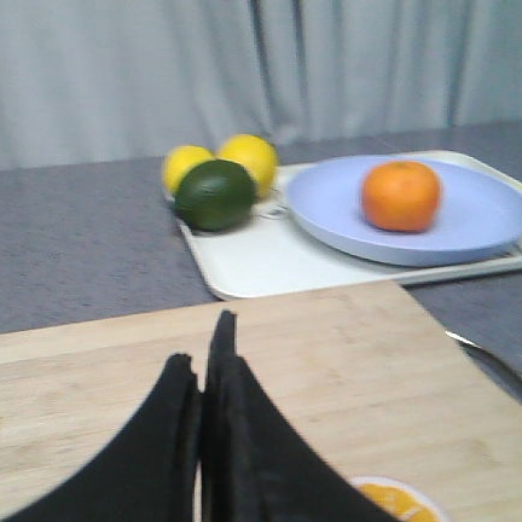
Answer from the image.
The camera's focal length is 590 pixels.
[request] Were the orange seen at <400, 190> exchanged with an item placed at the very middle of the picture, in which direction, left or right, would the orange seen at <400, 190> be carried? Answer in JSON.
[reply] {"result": "left"}
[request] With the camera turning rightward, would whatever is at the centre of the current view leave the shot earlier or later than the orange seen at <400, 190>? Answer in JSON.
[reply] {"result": "earlier"}
